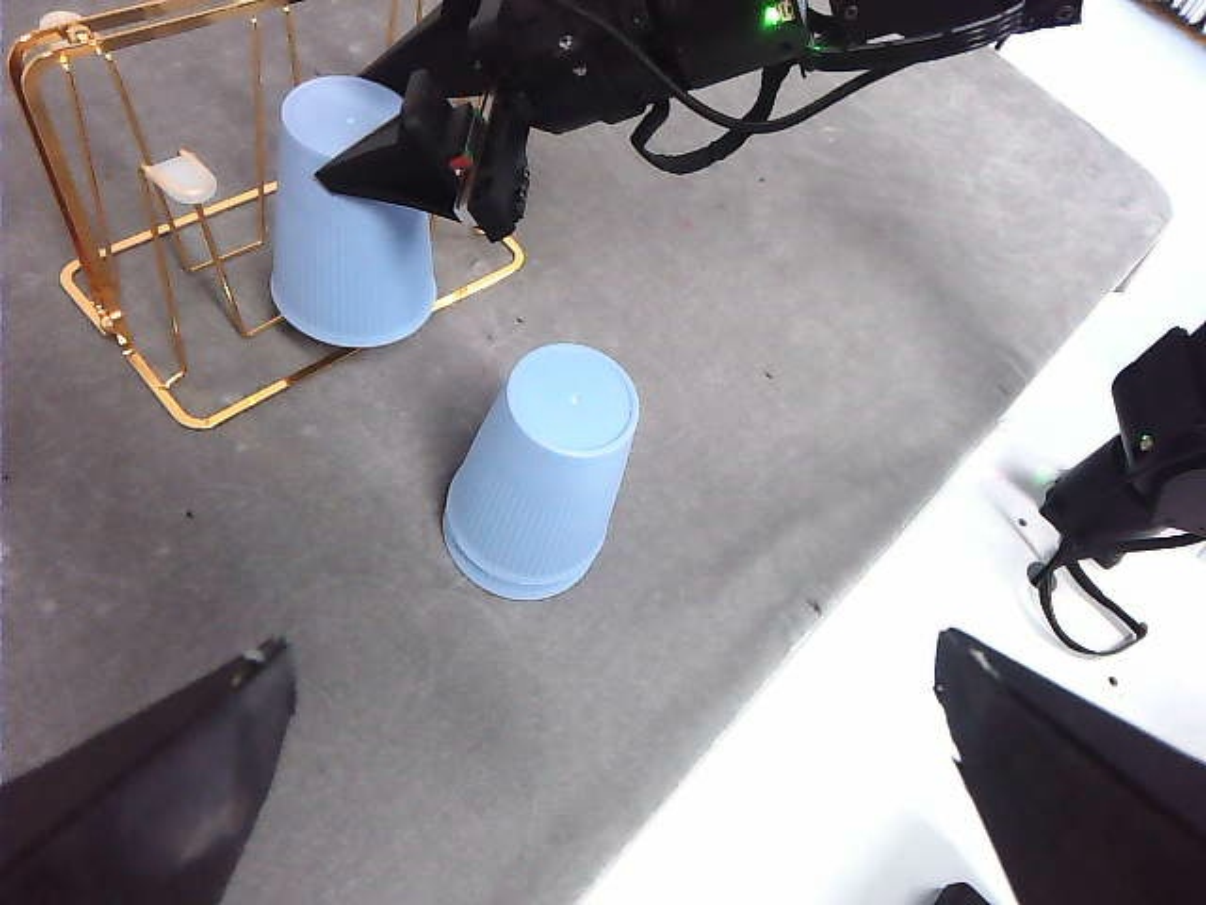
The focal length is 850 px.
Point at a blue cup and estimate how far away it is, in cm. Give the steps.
Location: (534, 489)
Edge pixels: (476, 437), (612, 505)
Size in pixels = √((612 − 476)² + (505 − 437)²) = 152 px
True size ≈ 7.0 cm
Depth = focal length × true size ÷ size in pixels = 850 × 7.0 ÷ 152 = 39.1 cm
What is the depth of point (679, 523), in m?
0.49
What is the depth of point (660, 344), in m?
0.55
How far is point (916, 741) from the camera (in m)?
0.46
